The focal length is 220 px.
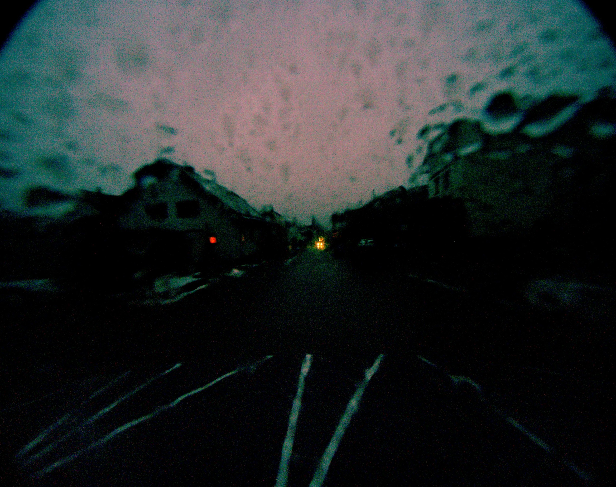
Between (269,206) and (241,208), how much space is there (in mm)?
30404

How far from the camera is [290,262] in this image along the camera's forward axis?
19.2m

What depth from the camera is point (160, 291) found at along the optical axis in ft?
20.2

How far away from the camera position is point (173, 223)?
1813cm

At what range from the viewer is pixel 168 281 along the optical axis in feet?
22.6

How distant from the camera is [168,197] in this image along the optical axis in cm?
1798

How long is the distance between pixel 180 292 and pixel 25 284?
508 cm

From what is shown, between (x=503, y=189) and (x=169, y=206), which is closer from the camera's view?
(x=503, y=189)

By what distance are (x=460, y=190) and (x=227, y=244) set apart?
16.9 m

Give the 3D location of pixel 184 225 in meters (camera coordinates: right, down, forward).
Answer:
(-10.49, -1.69, 18.16)

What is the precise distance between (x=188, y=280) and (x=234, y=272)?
4059mm

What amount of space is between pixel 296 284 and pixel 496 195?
11.6 metres

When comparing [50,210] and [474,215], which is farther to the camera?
[50,210]

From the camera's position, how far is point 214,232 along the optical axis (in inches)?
716

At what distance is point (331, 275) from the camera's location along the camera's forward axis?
38.3 feet

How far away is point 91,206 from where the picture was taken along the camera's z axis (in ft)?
103

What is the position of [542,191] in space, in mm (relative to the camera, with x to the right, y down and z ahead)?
(11941, -2787, 11065)

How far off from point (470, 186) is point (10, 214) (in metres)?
59.0

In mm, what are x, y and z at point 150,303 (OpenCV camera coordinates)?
(-4170, 1496, 5669)

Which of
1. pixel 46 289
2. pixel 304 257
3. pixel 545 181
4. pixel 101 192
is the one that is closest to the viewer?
pixel 46 289

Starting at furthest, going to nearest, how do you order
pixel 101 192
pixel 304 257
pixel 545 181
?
pixel 101 192
pixel 304 257
pixel 545 181

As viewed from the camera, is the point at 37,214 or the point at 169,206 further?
the point at 37,214

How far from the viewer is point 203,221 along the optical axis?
1811cm
